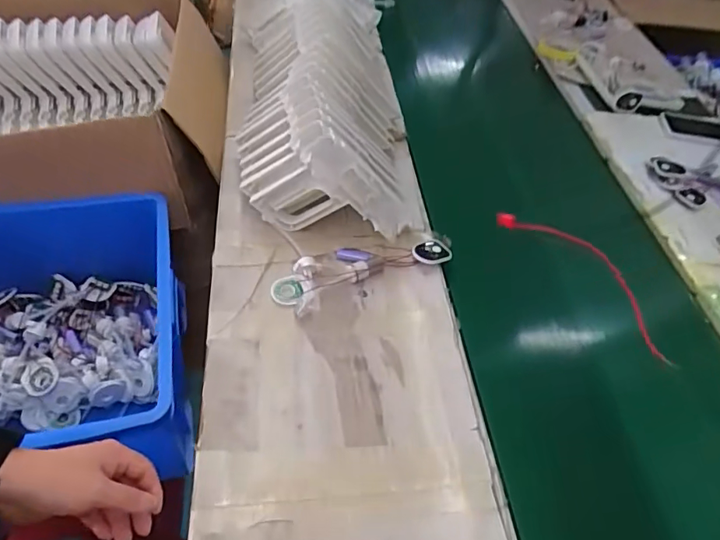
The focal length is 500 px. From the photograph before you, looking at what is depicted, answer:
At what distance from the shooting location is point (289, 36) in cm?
93.7

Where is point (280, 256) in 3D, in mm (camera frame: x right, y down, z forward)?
(-122, -21, 763)

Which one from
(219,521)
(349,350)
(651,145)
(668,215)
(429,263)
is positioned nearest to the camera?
(219,521)

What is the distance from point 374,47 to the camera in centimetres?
106.5

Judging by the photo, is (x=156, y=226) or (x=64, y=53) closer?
(x=156, y=226)

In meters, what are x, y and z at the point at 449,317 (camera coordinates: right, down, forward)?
(0.126, 0.068, 0.711)

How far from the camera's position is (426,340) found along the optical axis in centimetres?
70.2

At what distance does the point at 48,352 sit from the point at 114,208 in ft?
0.818

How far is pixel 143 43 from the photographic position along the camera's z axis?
983 mm

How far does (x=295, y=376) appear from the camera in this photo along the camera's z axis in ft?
2.062

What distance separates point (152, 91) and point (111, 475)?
0.861 meters

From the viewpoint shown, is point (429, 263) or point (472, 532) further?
point (429, 263)

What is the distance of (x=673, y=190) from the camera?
95.9 centimetres

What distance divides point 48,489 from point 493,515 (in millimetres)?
436

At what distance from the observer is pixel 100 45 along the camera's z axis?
0.953 metres

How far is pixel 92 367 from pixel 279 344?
1.085ft

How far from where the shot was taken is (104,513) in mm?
429

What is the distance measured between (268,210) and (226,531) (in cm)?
44.6

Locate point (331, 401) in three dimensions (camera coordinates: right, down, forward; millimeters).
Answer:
(-36, 162, 619)

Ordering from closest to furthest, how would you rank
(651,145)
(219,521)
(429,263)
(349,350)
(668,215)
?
1. (219,521)
2. (349,350)
3. (429,263)
4. (668,215)
5. (651,145)

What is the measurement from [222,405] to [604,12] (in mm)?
1550

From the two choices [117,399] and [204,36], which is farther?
[204,36]

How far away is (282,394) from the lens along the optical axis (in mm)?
611
